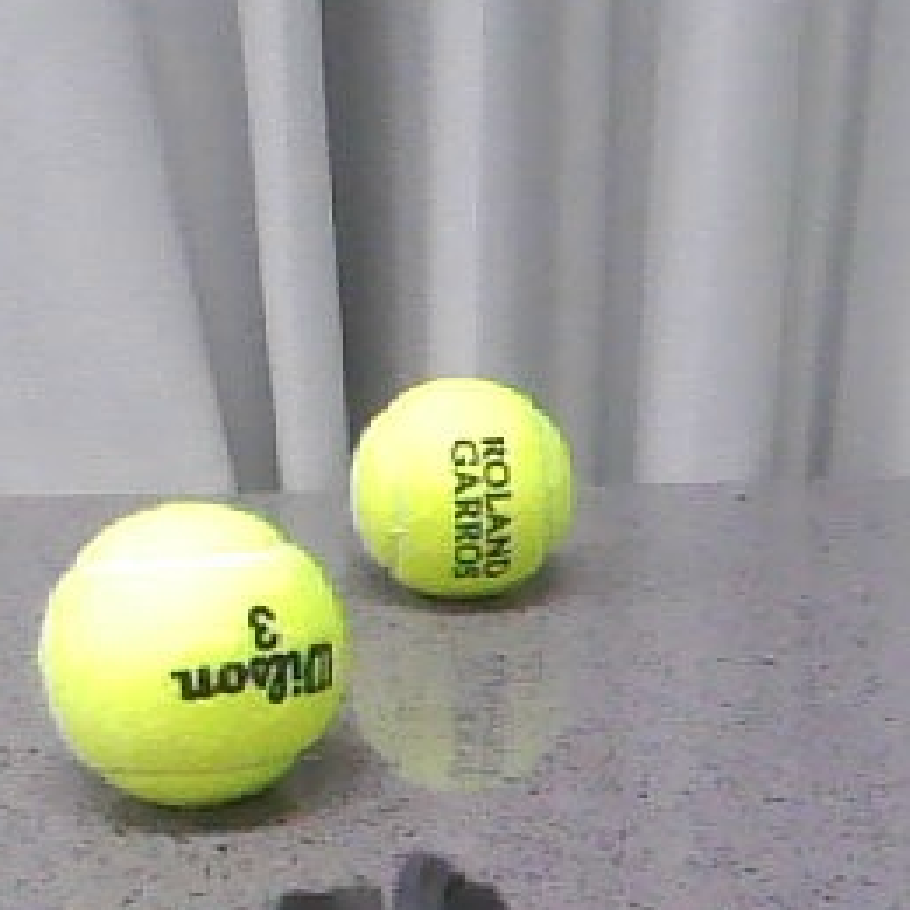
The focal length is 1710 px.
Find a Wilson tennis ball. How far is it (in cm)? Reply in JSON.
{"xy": [190, 635], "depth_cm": 35.8}
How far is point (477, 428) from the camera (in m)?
0.503
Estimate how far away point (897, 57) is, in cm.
61.7
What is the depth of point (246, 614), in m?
0.363
